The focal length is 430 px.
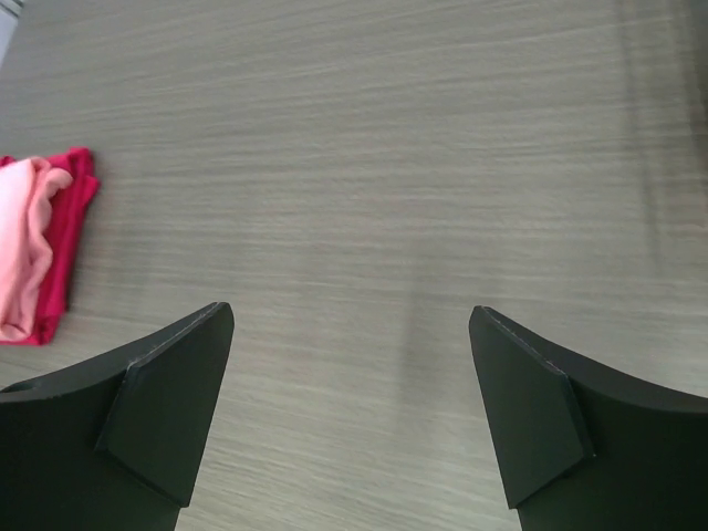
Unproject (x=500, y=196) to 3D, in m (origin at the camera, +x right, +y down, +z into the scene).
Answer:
(0.108, -0.051, 0.321)

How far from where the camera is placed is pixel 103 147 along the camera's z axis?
511 millimetres

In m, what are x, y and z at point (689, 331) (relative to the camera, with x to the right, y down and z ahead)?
(0.201, 0.040, 0.258)

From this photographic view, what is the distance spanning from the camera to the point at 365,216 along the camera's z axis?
35.8 cm

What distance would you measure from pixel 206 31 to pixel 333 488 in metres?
0.497

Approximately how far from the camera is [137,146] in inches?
19.23

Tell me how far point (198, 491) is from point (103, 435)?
32.2 centimetres

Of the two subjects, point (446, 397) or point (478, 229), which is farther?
point (478, 229)

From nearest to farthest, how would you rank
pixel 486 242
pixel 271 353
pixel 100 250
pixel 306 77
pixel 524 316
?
pixel 524 316
pixel 486 242
pixel 271 353
pixel 306 77
pixel 100 250

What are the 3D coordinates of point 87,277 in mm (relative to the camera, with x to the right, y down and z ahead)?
(-287, 13, 461)

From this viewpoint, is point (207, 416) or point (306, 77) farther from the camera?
point (306, 77)

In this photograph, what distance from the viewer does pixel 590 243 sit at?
0.952 feet

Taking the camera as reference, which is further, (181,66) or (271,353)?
(181,66)

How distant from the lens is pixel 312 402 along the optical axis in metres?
0.332

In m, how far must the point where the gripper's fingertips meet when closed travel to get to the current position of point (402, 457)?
0.191

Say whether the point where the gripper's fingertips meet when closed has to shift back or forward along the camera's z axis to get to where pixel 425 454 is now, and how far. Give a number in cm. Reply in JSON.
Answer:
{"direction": "forward", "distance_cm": 14.4}

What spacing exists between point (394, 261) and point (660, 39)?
0.250 metres

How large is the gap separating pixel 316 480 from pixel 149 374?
0.854 feet

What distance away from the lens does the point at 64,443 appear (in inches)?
2.59

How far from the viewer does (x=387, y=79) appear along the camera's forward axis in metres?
0.386

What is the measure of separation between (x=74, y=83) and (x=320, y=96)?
386mm

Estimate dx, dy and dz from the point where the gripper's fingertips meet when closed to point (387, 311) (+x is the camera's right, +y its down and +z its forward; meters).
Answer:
(0.027, 0.017, 0.180)

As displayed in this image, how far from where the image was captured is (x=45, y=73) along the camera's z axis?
60.3 centimetres

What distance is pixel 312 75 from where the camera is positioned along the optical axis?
16.54 inches

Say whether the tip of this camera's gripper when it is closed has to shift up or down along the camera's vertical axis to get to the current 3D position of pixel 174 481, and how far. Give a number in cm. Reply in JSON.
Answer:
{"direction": "down", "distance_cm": 3.5}

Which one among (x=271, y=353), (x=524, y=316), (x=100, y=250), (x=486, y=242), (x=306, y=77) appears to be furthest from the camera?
(x=100, y=250)

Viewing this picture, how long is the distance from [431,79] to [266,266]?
21.6 cm
